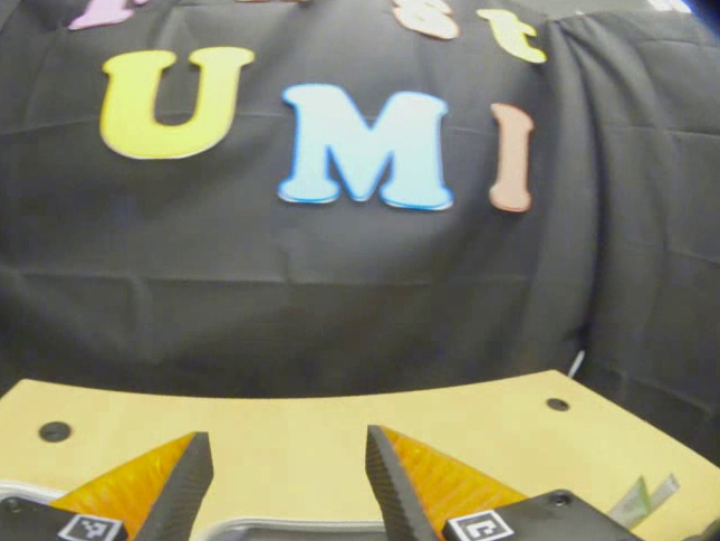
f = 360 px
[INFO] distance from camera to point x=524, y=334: 43.1 inches
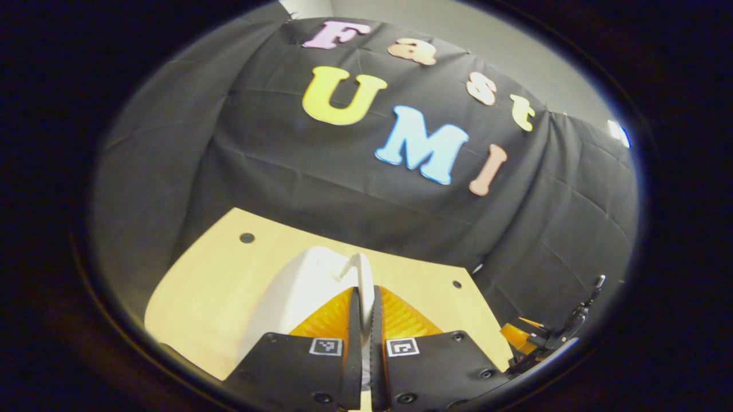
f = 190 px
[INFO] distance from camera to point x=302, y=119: 29.9 inches
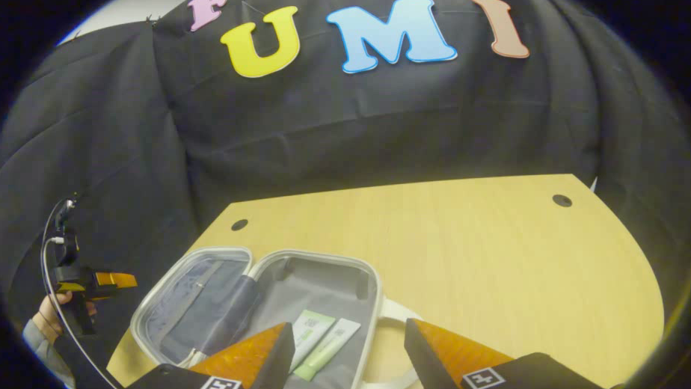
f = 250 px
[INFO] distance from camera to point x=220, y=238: 24.5 inches
